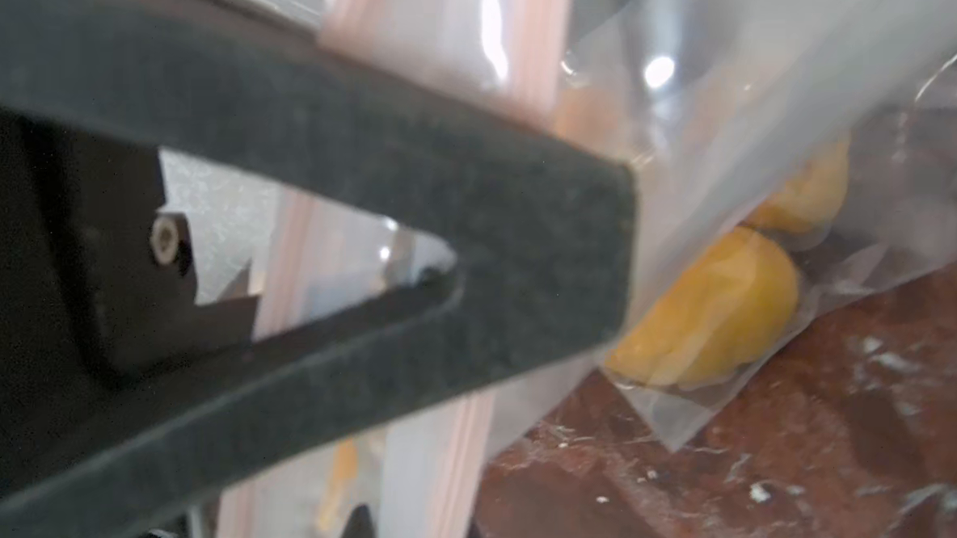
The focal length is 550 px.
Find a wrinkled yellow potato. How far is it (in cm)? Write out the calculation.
Pixel: (711, 325)
Edge pixels: (653, 384), (785, 253)
Size in the image = sqrt((785 - 653)^2 + (384 - 253)^2) = 186 px
True size: about 7.4 cm
Depth = focal length * true size / size in the image = 550 * 7.4 / 186 = 21.9 cm
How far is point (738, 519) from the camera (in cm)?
22.0
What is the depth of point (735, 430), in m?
0.24
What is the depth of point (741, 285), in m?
0.22
